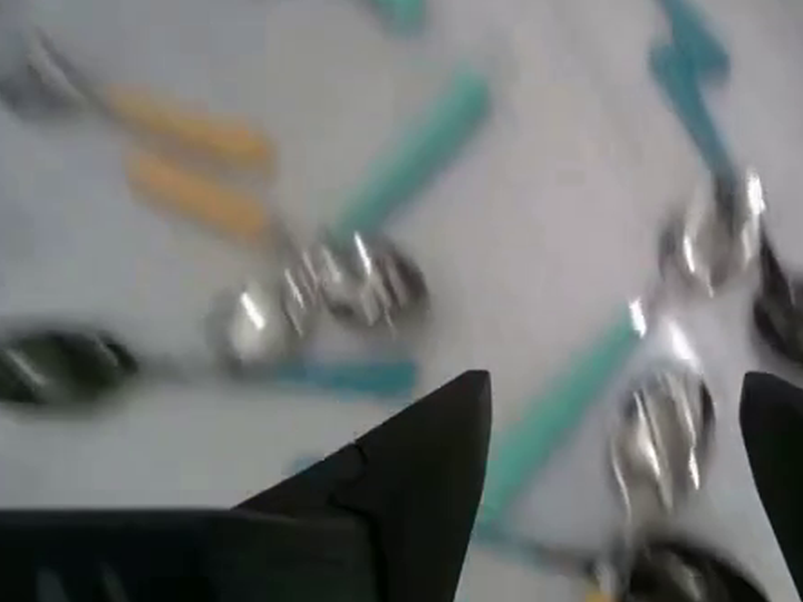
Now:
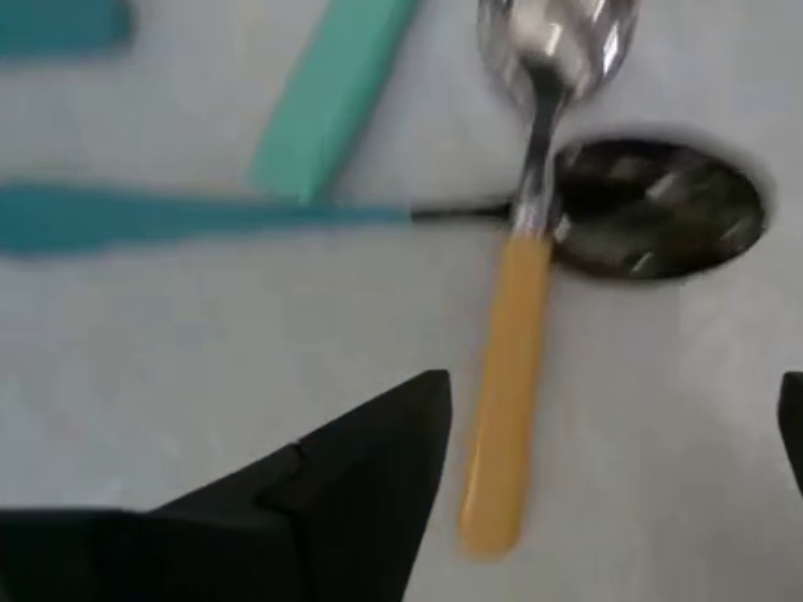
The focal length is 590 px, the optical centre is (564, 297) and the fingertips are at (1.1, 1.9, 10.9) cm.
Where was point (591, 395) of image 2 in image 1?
out of view
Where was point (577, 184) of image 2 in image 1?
[640, 572]
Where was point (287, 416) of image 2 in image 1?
out of view
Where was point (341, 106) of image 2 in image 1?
[518, 465]
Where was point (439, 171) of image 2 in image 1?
[559, 522]
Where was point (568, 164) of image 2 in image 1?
[646, 556]
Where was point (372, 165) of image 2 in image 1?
[526, 503]
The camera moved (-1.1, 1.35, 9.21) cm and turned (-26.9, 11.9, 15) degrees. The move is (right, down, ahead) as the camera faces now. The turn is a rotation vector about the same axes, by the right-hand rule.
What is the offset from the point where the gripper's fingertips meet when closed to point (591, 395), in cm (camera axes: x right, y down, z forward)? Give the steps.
Same point in image 1: out of view, so can't triangulate
Depth ≈ 18.1 cm
Right of the camera = (x - centre x) * depth / focal length = (591 - 564) * 18.1 / 590 = 0.8 cm
Down from the camera = (y - centre y) * depth / focal length = (395 - 297) * 18.1 / 590 = 3.0 cm
From the fingertips = (right, down, depth) - fingertips = (0.8, 3.0, 18.1) - (1.1, 1.9, 10.9) = (-0.3, 1.1, 7.2) cm
Would closing now pinch that exact spot? no
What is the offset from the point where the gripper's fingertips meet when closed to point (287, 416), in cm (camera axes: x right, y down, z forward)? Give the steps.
Same point in image 1: out of view, so can't triangulate
Depth ≈ 17.0 cm
Right of the camera = (x - centre x) * depth / focal length = (287 - 564) * 17.0 / 590 = -8.0 cm
Down from the camera = (y - centre y) * depth / focal length = (416 - 297) * 17.0 / 590 = 3.4 cm
From the fingertips = (right, down, depth) - fingertips = (-8.0, 3.4, 17.0) - (1.1, 1.9, 10.9) = (-9.1, 1.5, 6.1) cm
Would closing now pinch that exact spot? no
